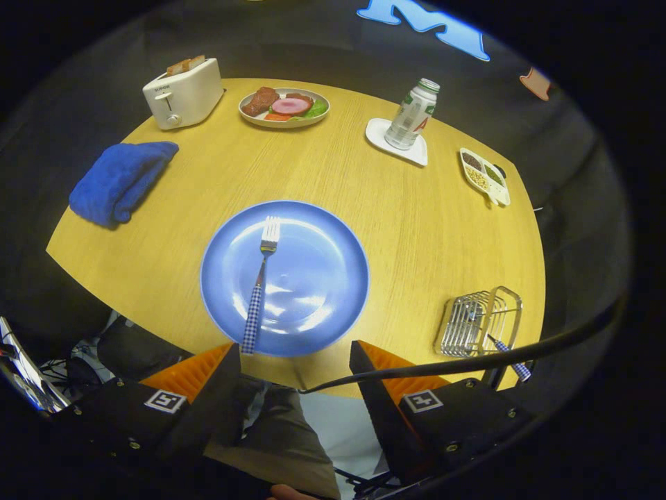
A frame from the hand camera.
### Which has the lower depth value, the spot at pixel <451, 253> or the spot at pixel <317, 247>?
the spot at pixel <317, 247>

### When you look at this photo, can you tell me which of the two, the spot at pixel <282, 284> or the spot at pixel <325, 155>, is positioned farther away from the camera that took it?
the spot at pixel <325, 155>

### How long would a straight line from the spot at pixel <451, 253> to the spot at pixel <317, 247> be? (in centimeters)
22.4 centimetres

